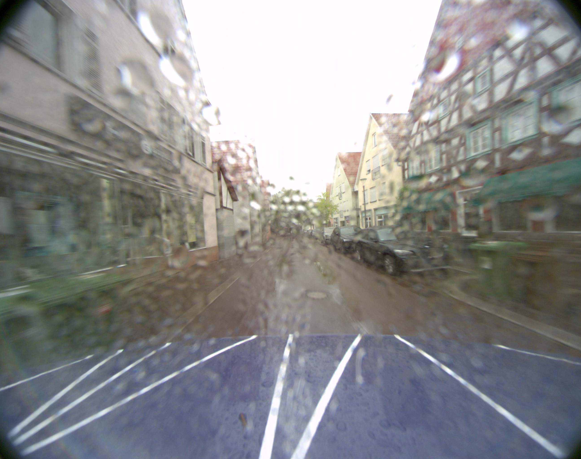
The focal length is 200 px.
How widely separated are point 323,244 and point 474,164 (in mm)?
12350

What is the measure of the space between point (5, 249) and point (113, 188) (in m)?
2.10

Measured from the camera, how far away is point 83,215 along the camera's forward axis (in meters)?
5.15

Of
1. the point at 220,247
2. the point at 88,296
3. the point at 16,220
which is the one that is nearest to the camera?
the point at 88,296

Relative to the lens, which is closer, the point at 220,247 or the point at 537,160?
the point at 537,160

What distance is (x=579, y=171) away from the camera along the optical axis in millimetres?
6043

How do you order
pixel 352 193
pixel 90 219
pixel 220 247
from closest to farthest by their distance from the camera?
1. pixel 90 219
2. pixel 220 247
3. pixel 352 193

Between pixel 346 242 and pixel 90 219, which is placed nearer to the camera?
pixel 90 219

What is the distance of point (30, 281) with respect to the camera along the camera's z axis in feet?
12.0

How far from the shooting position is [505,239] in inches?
321

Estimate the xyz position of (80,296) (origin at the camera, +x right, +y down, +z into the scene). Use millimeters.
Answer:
(-2086, 663, 2047)

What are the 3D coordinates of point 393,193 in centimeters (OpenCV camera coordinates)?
(845, -294, 1682)

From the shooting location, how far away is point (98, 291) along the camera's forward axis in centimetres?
225

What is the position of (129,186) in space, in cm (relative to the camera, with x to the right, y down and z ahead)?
(-419, -113, 537)

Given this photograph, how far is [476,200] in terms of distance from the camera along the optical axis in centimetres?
840

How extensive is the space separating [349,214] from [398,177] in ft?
39.9

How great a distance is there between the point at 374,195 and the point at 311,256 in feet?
38.3

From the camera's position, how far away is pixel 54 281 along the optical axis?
4068 millimetres

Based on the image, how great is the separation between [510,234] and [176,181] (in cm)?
1308

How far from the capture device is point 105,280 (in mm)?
4572

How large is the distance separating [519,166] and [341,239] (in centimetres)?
777

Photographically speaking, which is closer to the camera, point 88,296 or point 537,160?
point 88,296

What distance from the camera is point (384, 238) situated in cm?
902
